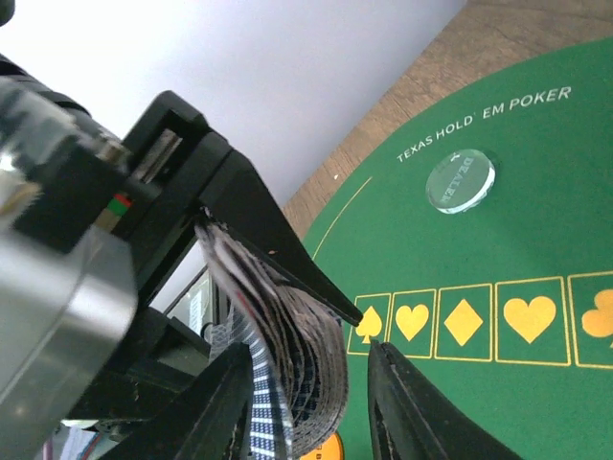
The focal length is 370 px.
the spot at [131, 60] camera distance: 47 centimetres
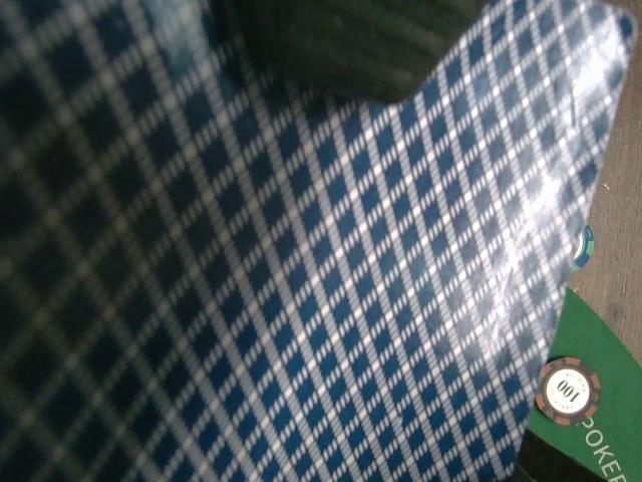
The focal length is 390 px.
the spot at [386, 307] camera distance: 4 centimetres
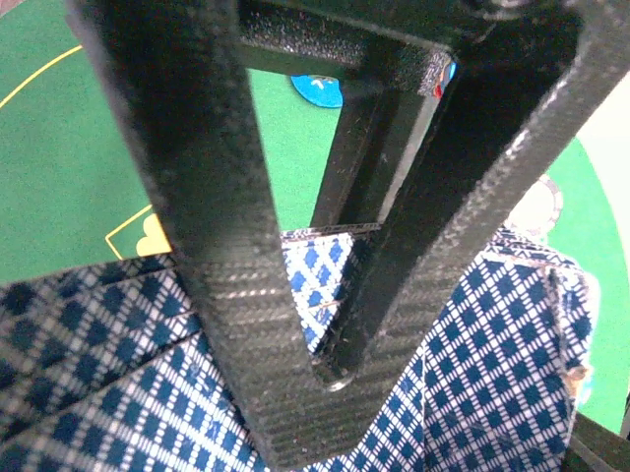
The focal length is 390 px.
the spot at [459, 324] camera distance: 7 centimetres
